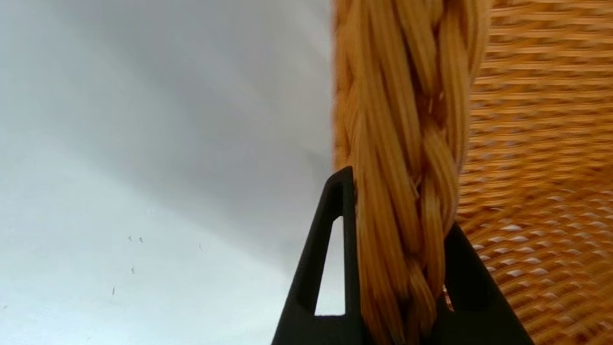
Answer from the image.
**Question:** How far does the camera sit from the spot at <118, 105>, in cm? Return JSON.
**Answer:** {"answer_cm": 17.8}

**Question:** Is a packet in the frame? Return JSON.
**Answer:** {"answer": false}

